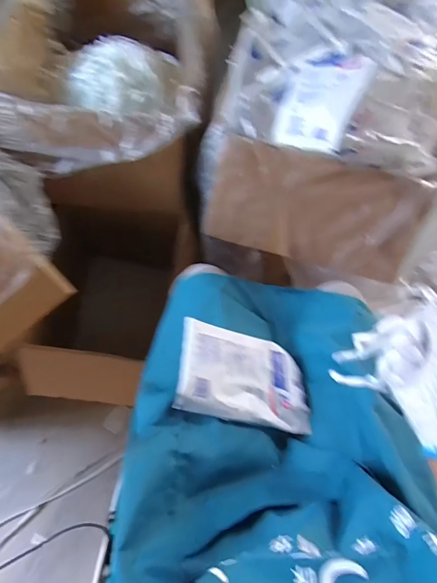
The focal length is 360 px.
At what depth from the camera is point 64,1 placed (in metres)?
0.891

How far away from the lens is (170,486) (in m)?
0.406

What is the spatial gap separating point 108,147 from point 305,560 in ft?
2.262

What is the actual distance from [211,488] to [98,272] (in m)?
0.754

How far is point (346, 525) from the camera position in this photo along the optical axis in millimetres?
303

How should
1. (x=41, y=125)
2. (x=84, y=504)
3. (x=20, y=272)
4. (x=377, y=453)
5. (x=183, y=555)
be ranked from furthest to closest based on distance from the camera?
(x=84, y=504)
(x=41, y=125)
(x=20, y=272)
(x=377, y=453)
(x=183, y=555)

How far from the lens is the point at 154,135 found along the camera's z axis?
658 mm

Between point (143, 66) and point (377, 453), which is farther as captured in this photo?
point (143, 66)

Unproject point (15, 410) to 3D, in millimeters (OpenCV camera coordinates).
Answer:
(-531, 311, 929)

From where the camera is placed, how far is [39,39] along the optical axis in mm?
875

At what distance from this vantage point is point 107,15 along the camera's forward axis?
0.961 meters

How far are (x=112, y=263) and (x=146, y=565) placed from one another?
819mm

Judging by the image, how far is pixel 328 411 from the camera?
496mm

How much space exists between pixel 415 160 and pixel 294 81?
251 mm

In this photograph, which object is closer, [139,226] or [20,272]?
[20,272]

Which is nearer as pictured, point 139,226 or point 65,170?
point 65,170

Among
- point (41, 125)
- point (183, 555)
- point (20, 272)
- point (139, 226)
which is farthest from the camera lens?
point (139, 226)

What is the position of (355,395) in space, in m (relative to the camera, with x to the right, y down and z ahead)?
(0.186, 0.141, 0.481)

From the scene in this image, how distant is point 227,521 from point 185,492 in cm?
6.8

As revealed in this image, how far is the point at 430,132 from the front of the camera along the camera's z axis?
61.5 centimetres

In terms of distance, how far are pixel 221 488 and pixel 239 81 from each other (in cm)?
67.9

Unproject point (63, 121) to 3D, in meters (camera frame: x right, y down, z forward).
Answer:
(-0.281, -0.308, 0.644)

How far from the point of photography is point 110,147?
0.681 metres
